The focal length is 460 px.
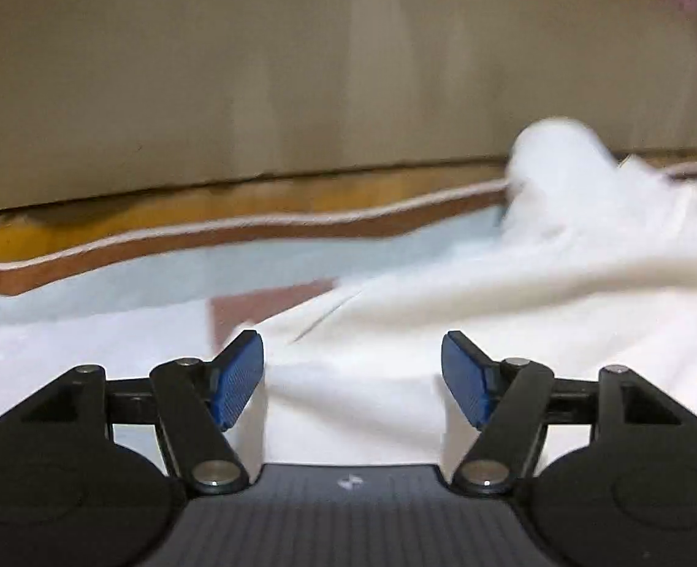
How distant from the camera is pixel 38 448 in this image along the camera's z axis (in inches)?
2.31

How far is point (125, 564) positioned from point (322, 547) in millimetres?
25

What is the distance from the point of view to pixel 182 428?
0.246ft

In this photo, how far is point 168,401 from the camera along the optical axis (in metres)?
0.084

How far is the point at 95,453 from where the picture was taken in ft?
0.200

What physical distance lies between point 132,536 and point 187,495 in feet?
0.047

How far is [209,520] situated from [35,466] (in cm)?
3.1

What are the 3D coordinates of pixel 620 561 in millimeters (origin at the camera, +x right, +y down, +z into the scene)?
(34, 36, 42)

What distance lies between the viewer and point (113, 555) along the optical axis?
4.4 cm

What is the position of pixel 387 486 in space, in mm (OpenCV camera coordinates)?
(6, 29, 62)

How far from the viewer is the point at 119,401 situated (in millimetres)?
89

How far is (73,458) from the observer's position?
0.059 metres

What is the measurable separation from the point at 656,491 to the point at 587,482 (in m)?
0.012

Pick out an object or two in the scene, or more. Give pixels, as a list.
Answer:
- cream garment (557, 284)

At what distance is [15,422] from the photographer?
0.064 meters
